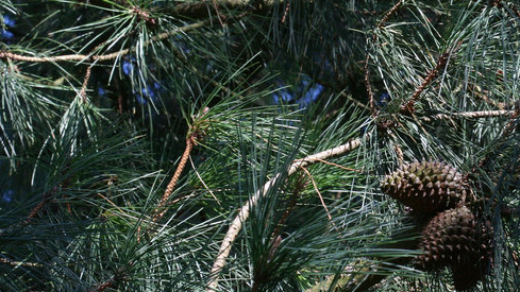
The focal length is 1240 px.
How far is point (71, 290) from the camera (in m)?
1.540
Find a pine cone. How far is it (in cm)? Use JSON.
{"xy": [425, 186], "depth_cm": 137.4}
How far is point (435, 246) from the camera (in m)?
1.347
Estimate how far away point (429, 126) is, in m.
1.685
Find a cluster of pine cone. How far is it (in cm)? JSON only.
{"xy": [443, 221], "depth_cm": 136.7}
